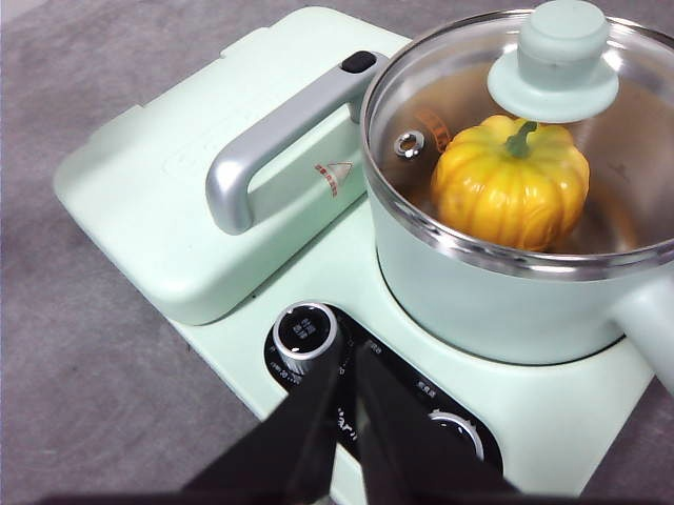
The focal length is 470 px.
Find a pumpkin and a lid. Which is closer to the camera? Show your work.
Pumpkin: at (511, 184), depth ≈ 23.8 cm
Lid: at (567, 34), depth ≈ 17.0 cm
Comparison: 17.0 < 23.8
Answer: lid
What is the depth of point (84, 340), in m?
0.342
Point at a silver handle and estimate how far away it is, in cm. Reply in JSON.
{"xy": [276, 142], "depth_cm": 24.9}
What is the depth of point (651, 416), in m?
0.266
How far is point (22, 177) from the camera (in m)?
0.454
